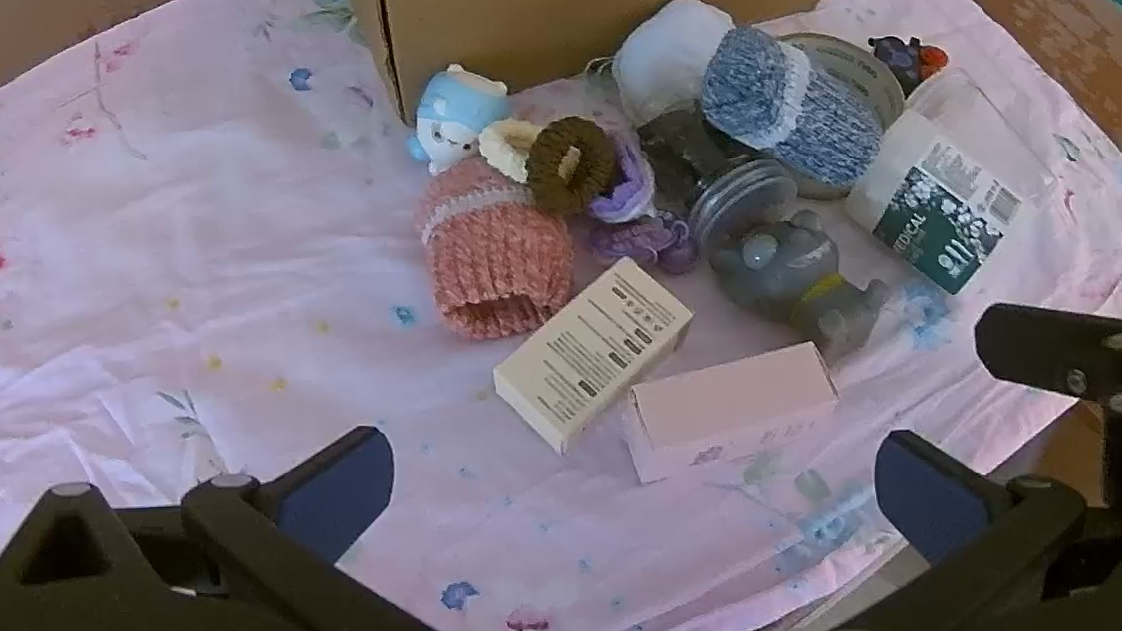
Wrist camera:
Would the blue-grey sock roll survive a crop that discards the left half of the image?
Yes
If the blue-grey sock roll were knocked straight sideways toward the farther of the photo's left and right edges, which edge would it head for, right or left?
Left
